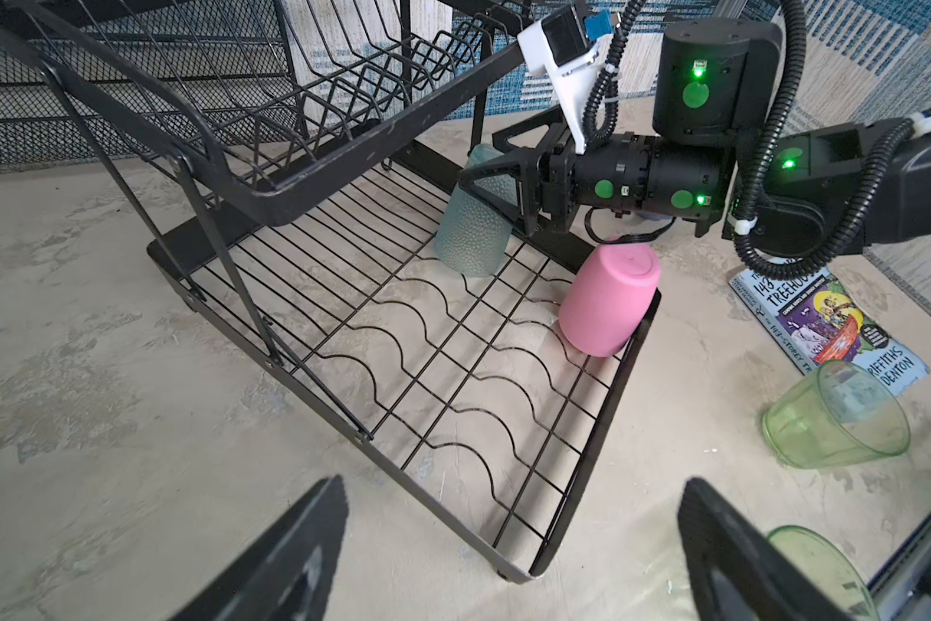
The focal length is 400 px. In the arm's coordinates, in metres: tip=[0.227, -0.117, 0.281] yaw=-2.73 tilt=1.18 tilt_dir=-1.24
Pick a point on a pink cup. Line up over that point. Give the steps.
Pink cup: pixel (605, 304)
Where the gripper would land: (451, 590)
Gap right in the picture ≈ 0.113 m
Gap up in the picture ≈ 0.190 m
Picture right, in the arm's axes = (cos(yaw), sin(yaw)) = (cos(-2.73), sin(-2.73)) = (-0.916, -0.400)
Picture up, in the arm's axes = (-sin(yaw), cos(yaw)) = (0.400, -0.916)
Move = gap right * picture right + gap up * picture up = 0.113 * (-0.916, -0.400) + 0.190 * (0.400, -0.916) = (-0.028, -0.219) m
New position = tip + move = (0.227, -0.117) + (-0.028, -0.219) = (0.199, -0.336) m
Length of the move = sqrt((-0.028)^2 + (-0.219)^2) = 0.221 m
Lined up already (within 0.02 m)? 0.221 >= 0.02, so no
